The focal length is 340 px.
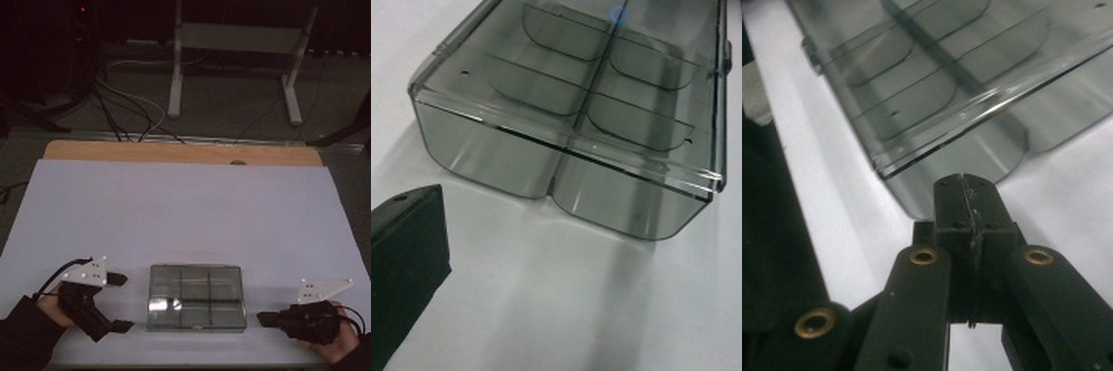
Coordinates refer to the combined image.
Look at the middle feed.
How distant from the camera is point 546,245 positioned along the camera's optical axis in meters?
0.154

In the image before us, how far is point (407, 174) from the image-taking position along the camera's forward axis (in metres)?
0.165

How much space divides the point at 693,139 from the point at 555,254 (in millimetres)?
89

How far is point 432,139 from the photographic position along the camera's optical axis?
0.149m

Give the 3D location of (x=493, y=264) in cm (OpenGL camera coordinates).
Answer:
(-2.6, -3.4, -14.6)

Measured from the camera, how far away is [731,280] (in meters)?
0.156

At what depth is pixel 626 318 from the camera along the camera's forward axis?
14.0 cm

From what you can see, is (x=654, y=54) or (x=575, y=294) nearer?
(x=575, y=294)

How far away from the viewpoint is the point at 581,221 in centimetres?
16.3

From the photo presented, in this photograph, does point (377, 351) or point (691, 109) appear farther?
point (691, 109)

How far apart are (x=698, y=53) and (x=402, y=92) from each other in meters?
0.194

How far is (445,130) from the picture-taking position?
0.140 meters

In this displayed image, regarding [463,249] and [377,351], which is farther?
[463,249]

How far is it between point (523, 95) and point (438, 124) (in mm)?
69

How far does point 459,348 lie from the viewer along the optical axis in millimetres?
127

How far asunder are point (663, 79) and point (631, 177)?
126mm

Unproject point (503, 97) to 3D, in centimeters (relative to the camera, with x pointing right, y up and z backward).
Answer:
(-3.0, 5.0, -19.5)
